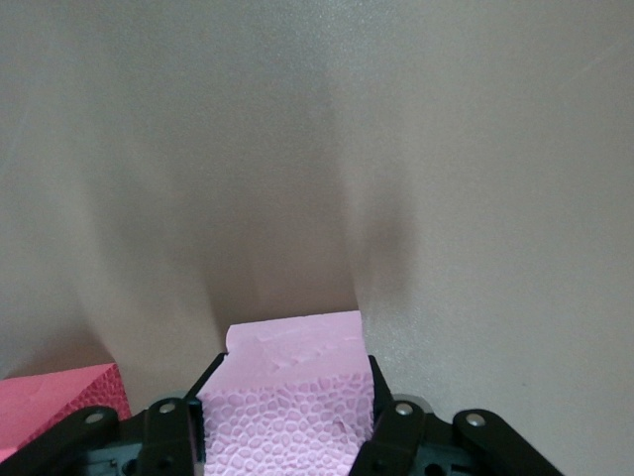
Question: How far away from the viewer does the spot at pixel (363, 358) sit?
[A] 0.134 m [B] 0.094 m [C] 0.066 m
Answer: [A] 0.134 m

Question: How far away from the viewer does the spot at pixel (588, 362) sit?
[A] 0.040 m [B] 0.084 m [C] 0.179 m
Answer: [C] 0.179 m

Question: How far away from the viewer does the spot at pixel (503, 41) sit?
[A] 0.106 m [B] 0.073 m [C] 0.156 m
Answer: [C] 0.156 m

